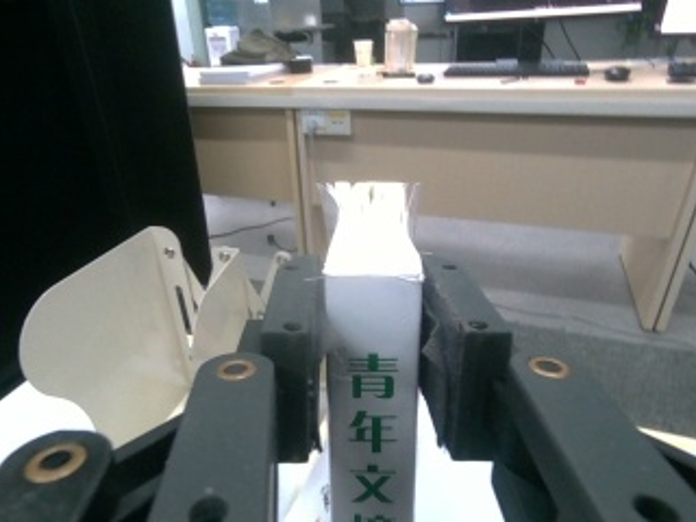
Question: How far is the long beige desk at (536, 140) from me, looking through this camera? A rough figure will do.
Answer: 1.4 meters

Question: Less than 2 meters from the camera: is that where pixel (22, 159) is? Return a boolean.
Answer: true

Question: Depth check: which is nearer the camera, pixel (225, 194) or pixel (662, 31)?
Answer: pixel (662, 31)

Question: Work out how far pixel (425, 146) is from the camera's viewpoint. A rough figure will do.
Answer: 1.5 meters

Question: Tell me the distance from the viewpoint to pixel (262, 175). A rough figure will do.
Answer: 1.8 meters

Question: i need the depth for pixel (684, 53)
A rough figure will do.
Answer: 1.6 meters

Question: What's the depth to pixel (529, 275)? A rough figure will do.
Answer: 1.9 meters

